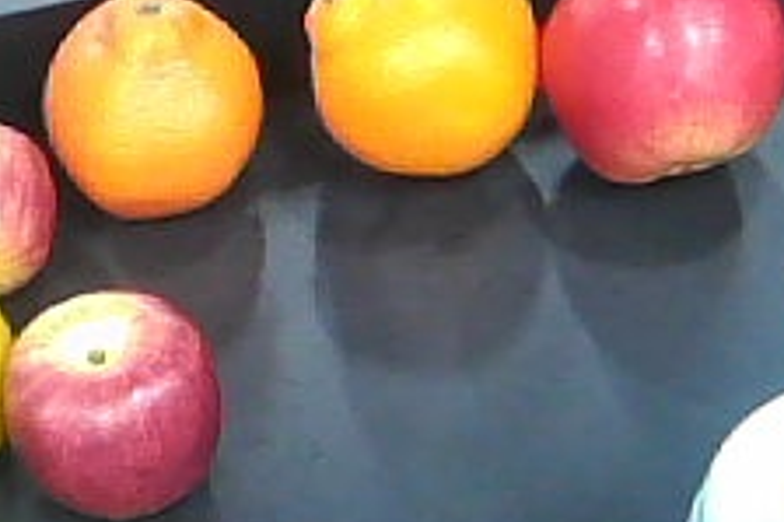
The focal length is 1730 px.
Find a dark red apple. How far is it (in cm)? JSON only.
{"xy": [666, 40], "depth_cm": 65.1}
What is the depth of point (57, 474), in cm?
59.4
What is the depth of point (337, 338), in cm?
67.4
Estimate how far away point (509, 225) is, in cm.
70.5
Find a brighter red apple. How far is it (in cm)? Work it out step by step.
Position in the image: (117, 380)
Edges: (113, 292), (113, 520)
Span in pixels = 520 − 292 = 228 px
True span ≈ 8.0 cm
Distance from the camera = focal length × true span / span in pixels = 1730 × 8.0 / 228 = 60.7 cm
